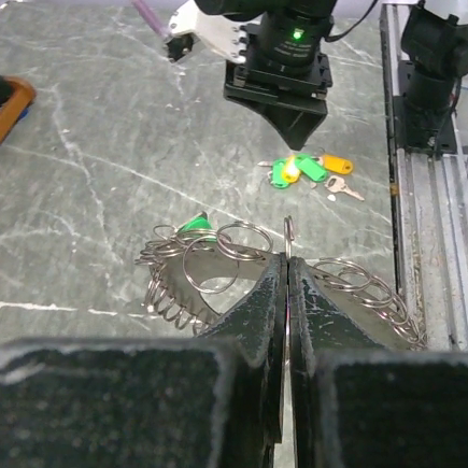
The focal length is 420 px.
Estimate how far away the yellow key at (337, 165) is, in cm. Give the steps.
Physical span ~ 4.3 cm
Edge pixels: (320, 159), (352, 170)
Span in pixels = sqrt((352 - 320)**2 + (170 - 159)**2) = 34 px
Depth = focal length * physical span / span in pixels = 420 * 4.3 / 34 = 53.1 cm
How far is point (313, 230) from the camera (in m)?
0.49
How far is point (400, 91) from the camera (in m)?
0.63
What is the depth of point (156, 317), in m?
0.43
